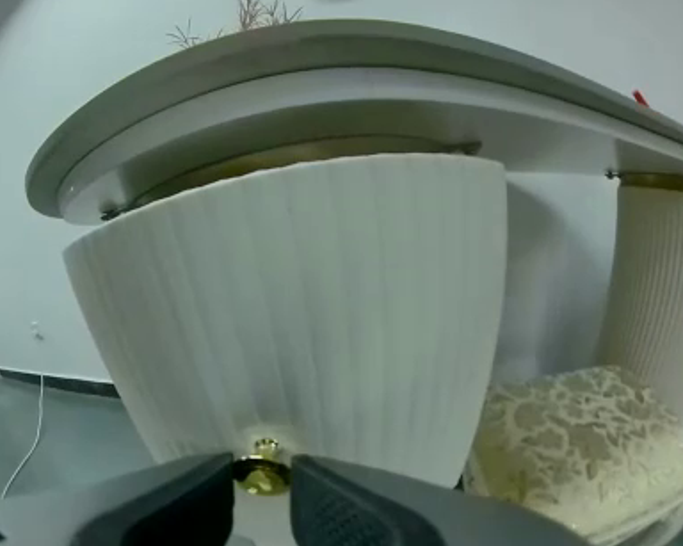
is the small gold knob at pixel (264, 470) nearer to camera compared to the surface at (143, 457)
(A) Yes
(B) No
A
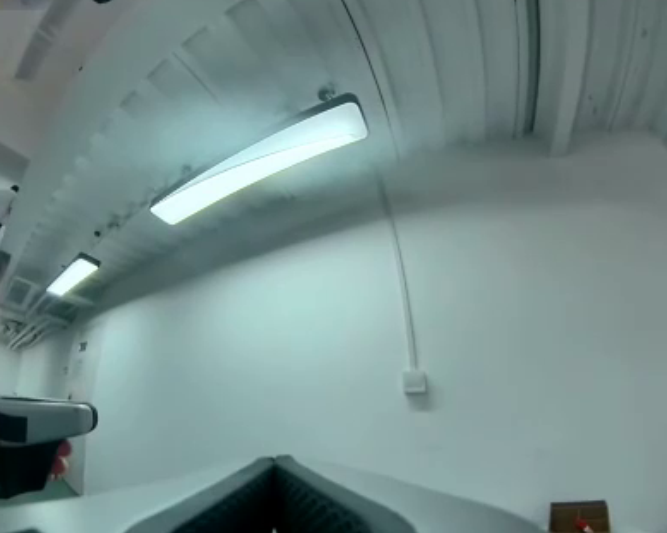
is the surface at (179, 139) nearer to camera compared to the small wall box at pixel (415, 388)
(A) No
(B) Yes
A
